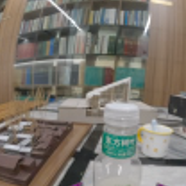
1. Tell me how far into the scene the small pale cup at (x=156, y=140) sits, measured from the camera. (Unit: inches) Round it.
Roughly 17 in.
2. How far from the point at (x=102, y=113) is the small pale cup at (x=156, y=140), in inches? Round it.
About 16 in apart.
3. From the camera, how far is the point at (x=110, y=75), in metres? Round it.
It's roughly 2.32 m from the lens.
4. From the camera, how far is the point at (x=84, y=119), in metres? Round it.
It's roughly 0.81 m from the lens.
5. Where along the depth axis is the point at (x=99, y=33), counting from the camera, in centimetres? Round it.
Roughly 231 cm.
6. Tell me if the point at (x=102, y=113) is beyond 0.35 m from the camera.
Yes
